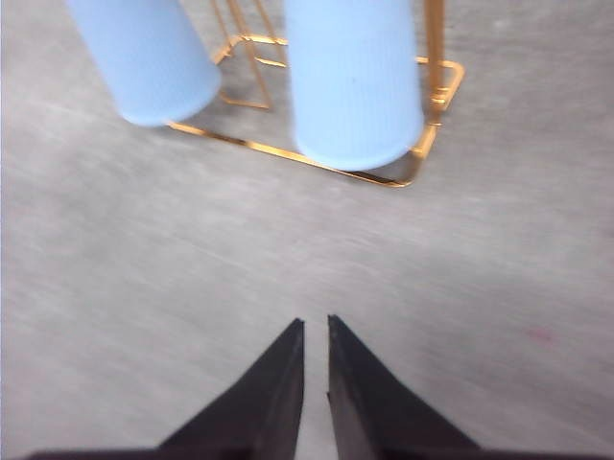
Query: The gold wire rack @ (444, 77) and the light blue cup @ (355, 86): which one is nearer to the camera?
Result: The light blue cup.
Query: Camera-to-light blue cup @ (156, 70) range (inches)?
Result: 11.7 inches.
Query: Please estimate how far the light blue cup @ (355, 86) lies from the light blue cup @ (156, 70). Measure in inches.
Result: 5.9 inches.
